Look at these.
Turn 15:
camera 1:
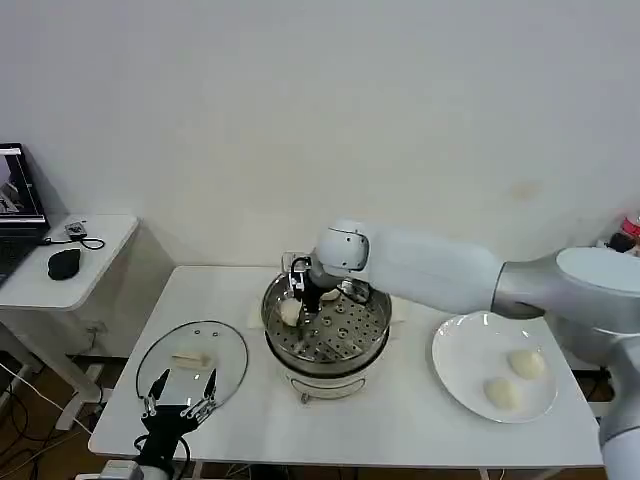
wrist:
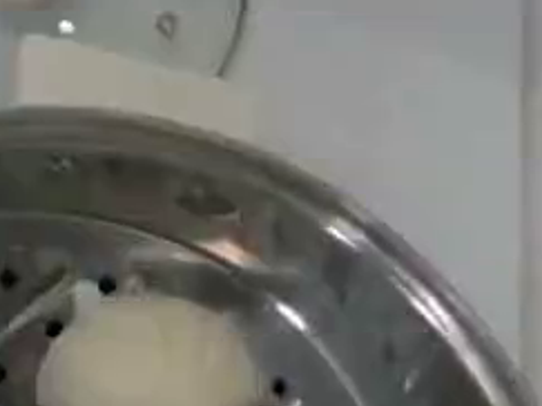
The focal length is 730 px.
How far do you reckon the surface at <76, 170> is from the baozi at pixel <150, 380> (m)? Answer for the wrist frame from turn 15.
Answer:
Around 0.064 meters, point to point.
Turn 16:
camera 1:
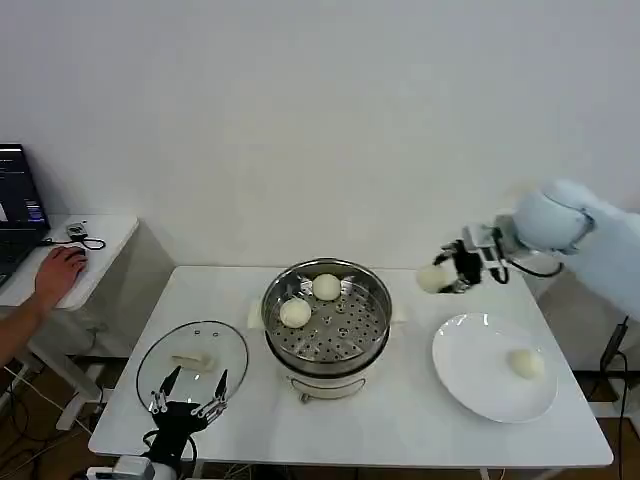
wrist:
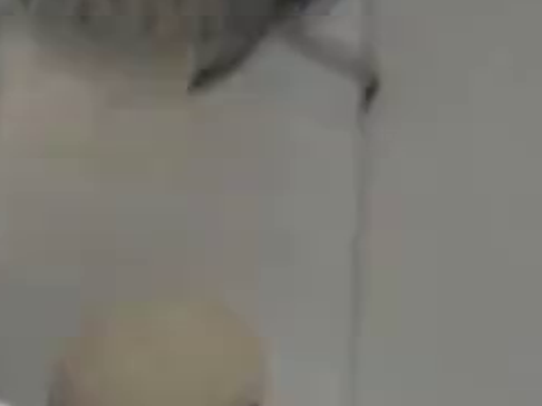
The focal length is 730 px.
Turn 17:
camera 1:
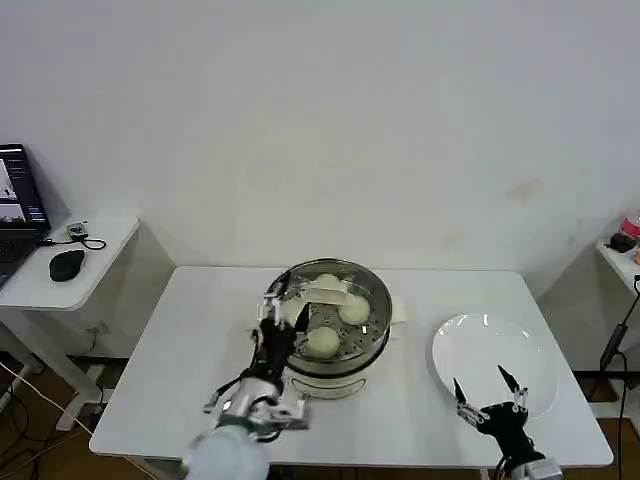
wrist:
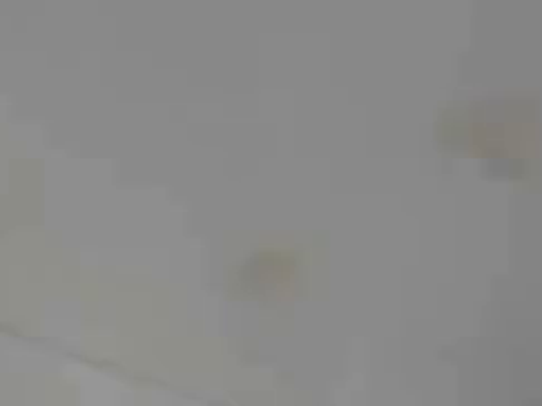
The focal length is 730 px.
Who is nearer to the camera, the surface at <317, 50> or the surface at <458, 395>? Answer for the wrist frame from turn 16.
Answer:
The surface at <458, 395>, I think.
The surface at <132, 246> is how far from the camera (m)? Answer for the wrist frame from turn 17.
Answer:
About 0.673 meters.
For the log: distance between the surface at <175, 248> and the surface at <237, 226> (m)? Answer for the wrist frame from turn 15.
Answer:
Looks like 0.034 meters.
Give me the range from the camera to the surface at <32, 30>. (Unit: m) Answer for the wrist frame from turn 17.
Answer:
It's roughly 0.644 meters from the lens.
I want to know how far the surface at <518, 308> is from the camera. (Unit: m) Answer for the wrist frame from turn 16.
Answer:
Its depth is about 0.492 meters.
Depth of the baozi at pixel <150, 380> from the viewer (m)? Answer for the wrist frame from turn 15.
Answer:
Around 0.193 meters.
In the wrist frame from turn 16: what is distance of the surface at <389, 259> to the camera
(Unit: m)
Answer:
I'd estimate 0.588 meters.
